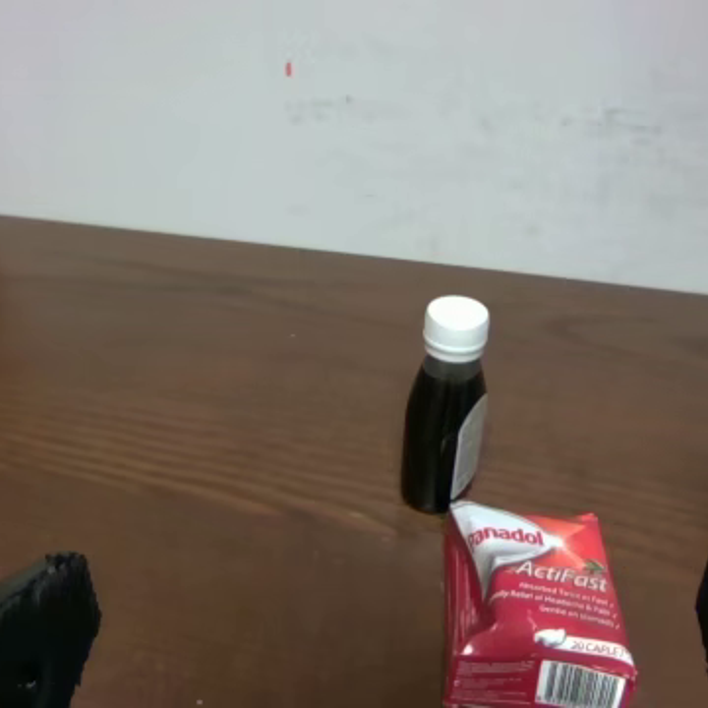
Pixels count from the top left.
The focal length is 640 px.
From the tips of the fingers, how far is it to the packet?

170 mm.

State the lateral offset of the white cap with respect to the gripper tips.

Right: 36 mm.

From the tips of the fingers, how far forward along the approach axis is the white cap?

201 mm.

